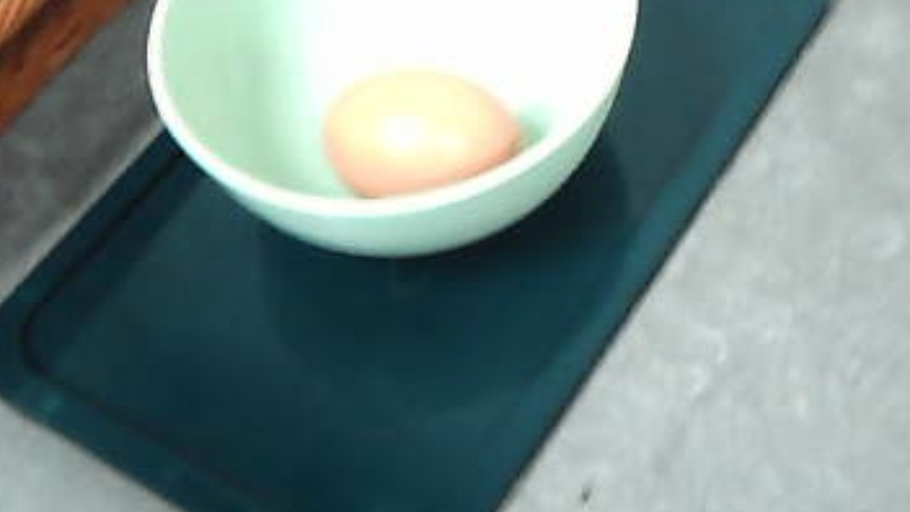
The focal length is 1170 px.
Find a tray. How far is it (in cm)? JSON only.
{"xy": [342, 409], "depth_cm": 33.0}
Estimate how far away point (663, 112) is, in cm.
36.8
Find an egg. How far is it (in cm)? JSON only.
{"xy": [407, 130], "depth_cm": 32.5}
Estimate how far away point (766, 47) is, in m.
0.37
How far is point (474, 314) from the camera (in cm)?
34.0
